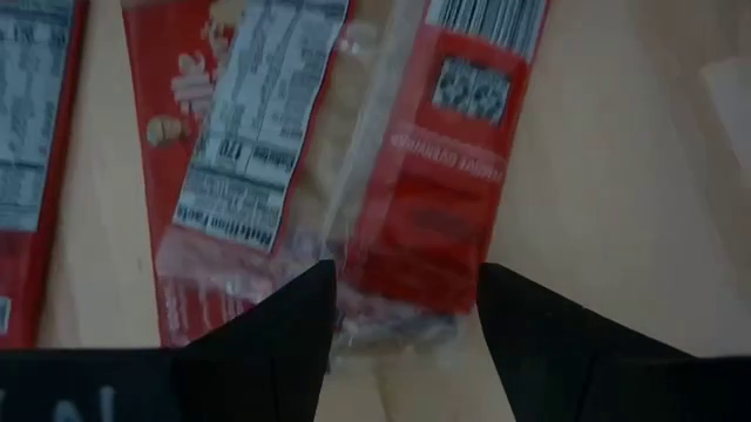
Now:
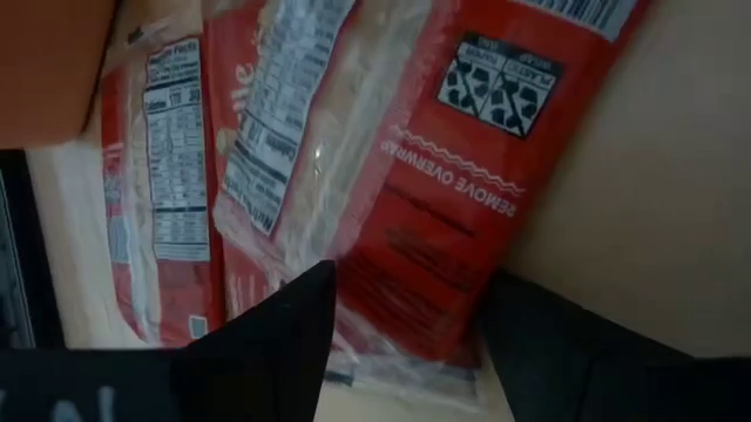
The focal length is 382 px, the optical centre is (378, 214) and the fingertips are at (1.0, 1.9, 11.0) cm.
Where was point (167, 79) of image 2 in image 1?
[13, 5]
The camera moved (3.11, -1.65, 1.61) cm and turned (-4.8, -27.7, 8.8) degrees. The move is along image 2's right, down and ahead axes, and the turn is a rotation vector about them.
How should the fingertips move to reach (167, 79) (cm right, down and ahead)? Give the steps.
Match in image 1: (13, 5)
Lens distortion: small
With the camera's turn undone = (13, 5) rotated by (4.8, 27.7, -8.8) degrees = (240, 58)
Parallax in x = 240 − 167 = 73 px
Pixels from centre = 240 − 378 = -138 px
Depth = (focal length × move right − pixels from centre × move ahead) ÷ parallax = (382 × 3.11 − (-138) × 1.61) ÷ 73 = (1188.02 − (-222.18)) ÷ 73 = 1410.2 ÷ 73 = 19.3 cm
Right of the camera ≈ -10.8 cm
Down from the camera ≈ -7.0 cm
Offset = (right, down, depth) − fingertips = (-10.8, -7.0, 19.3) − (1.0, 1.9, 11.0) = (-11.8, -8.9, 8.3) cm
Would closing now pinch that exact spot? no
